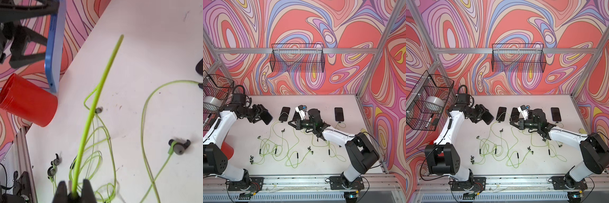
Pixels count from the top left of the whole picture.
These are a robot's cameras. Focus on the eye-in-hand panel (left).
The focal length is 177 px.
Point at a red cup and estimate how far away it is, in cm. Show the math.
Location: (27, 104)
Opposite edges: (2, 87), (54, 115)
Apparent size = √((54 - 2)² + (115 - 87)²) = 59 px
Actual size ≈ 18.4 cm
Distance from the camera = focal length · actual size / apparent size = 177 · 18.4 / 59 = 55.2 cm
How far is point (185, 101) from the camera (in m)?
0.271
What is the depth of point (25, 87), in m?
0.513
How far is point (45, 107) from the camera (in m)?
0.540
